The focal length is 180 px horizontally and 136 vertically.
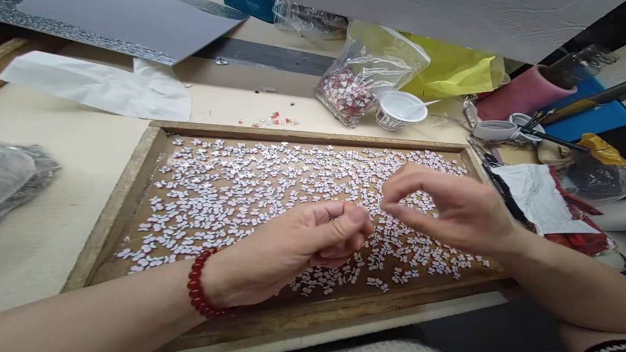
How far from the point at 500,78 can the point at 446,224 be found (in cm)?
40.0

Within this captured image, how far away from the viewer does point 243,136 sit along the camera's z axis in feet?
0.858

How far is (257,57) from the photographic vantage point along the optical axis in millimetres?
344

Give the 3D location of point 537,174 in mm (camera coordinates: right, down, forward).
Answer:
(406, -2, 271)

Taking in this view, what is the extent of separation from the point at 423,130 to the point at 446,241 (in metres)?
0.298

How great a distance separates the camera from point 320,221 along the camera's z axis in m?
0.165

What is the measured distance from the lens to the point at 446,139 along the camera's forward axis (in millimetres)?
322

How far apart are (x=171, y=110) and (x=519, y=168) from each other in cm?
55.8

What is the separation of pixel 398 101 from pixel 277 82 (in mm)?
218

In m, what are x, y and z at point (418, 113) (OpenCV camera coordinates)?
(0.186, -0.148, 0.287)

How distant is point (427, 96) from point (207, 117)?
394 millimetres

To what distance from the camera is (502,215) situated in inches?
4.23

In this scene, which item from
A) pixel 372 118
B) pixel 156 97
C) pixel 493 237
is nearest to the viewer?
pixel 493 237

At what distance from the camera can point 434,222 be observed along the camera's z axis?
4.98 inches

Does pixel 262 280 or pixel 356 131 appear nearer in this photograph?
pixel 262 280

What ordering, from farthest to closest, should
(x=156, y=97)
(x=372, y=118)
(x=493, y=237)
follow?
(x=372, y=118)
(x=156, y=97)
(x=493, y=237)

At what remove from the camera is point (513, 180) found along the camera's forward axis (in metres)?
0.258

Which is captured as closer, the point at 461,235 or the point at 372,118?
the point at 461,235

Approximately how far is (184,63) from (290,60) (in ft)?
0.572

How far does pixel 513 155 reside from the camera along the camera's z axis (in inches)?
12.13

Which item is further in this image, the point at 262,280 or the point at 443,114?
the point at 443,114

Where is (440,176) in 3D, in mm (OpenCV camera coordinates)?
(95, 1, 123)

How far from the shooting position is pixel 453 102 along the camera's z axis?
0.358 meters
